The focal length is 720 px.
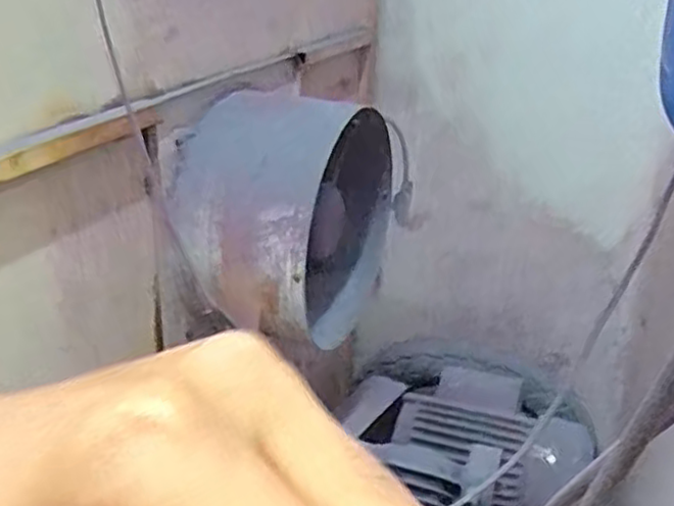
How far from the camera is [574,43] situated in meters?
1.299

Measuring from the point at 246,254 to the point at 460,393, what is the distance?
648mm

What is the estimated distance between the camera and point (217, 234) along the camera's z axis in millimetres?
781

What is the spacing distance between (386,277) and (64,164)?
3.160 ft

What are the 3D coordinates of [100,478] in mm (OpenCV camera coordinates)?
(-34, 33, 104)

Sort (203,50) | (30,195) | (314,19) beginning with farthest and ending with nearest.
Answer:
(314,19)
(203,50)
(30,195)

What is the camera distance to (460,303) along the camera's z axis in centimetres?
149.6

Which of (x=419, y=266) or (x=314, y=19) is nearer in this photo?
(x=314, y=19)

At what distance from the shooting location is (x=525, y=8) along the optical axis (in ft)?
4.191

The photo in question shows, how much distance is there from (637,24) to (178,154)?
2.965 feet

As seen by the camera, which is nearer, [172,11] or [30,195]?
[30,195]

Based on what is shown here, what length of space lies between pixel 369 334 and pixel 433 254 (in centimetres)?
22.9

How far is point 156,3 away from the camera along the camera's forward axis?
71.4 cm

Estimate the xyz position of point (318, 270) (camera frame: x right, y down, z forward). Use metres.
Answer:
(-0.027, 0.025, 1.018)

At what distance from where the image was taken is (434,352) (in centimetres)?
133.5

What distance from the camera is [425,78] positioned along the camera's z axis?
1345 millimetres

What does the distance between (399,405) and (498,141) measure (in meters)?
0.543

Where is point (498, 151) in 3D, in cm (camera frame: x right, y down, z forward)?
(31.4, -19.7, 139.5)

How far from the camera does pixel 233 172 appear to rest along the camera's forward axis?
2.556 feet

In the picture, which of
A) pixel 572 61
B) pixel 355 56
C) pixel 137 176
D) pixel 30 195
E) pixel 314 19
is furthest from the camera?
pixel 572 61

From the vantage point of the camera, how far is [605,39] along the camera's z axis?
1.287 m

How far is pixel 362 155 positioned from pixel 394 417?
47.3 cm

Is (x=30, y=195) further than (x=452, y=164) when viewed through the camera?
No
